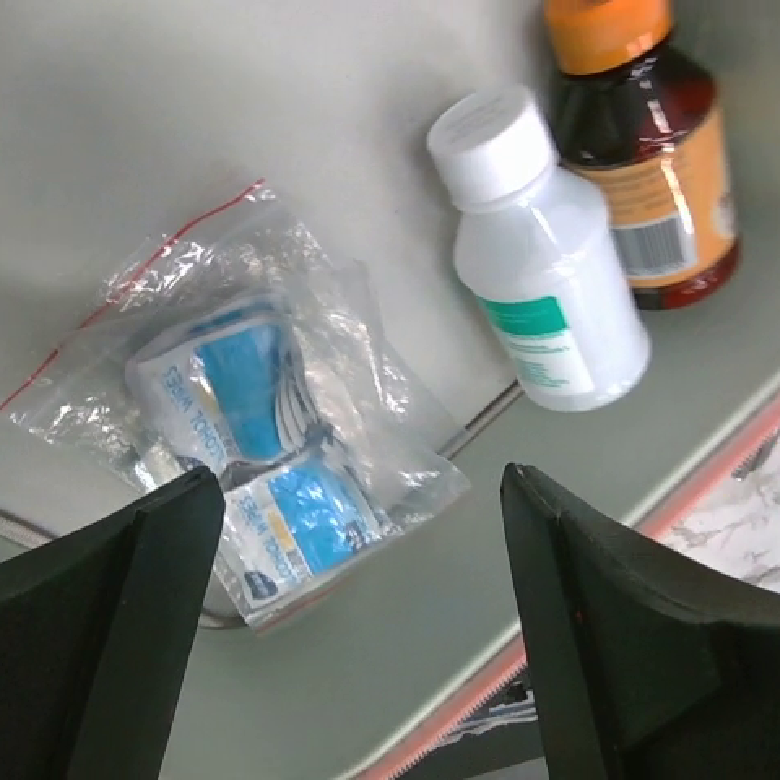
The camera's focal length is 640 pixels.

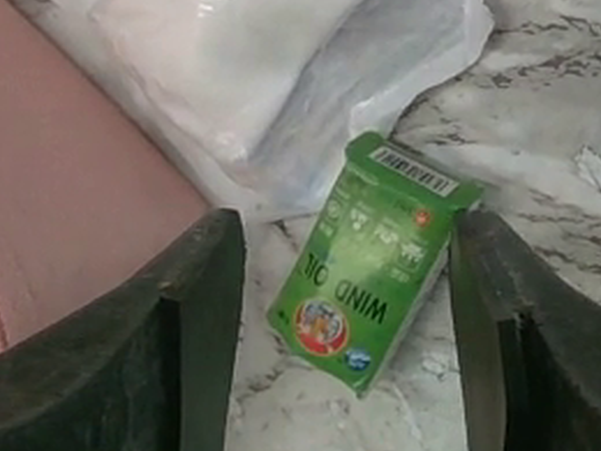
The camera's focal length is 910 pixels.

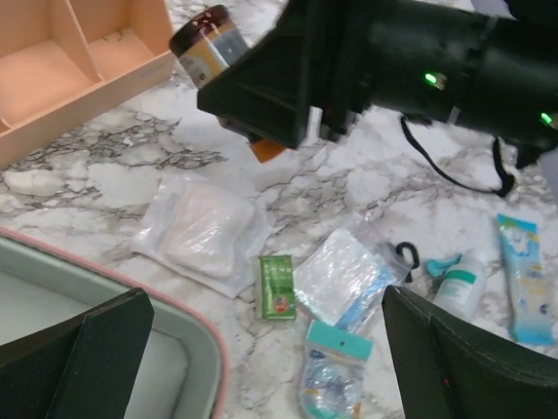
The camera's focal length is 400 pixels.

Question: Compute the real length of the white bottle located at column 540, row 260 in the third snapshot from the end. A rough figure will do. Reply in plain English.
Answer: Judging from the image, the white bottle located at column 540, row 260 in the third snapshot from the end is about 0.10 m long.

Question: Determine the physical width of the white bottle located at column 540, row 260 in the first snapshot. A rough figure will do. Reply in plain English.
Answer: For the white bottle located at column 540, row 260 in the first snapshot, the width is 0.04 m.

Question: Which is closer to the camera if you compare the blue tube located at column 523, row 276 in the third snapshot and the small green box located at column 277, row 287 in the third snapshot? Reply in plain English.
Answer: Between the blue tube located at column 523, row 276 in the third snapshot and the small green box located at column 277, row 287 in the third snapshot, the one that comes first in depth is the small green box.

